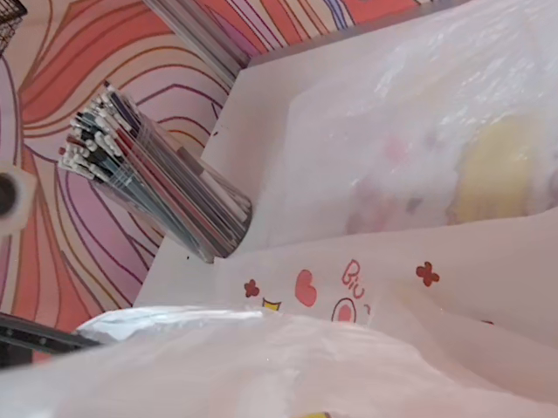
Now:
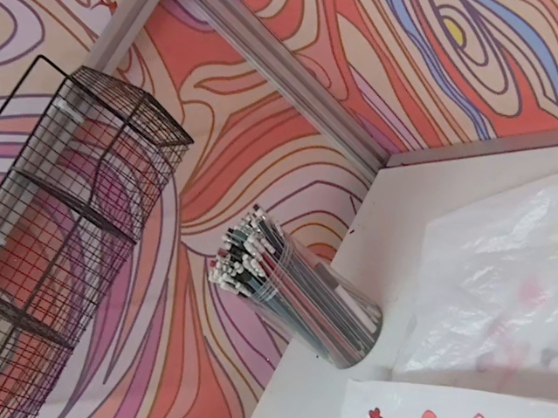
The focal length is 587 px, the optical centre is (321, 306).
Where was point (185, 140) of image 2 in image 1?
[15, 13]
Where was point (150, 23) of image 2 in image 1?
out of view
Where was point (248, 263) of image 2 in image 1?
[101, 141]
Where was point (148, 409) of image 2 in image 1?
hidden
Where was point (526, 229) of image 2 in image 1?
[386, 87]
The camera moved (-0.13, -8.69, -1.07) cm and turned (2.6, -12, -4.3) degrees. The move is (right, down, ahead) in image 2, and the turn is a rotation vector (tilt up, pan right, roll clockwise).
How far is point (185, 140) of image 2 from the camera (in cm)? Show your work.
In image 1: (15, 13)
Lens distortion: small, but non-square pixels can throw off triangulation
Depth by eye: about 64.1 cm
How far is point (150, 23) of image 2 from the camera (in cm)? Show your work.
In image 1: out of view, so can't triangulate
Depth by eye: about 72.3 cm
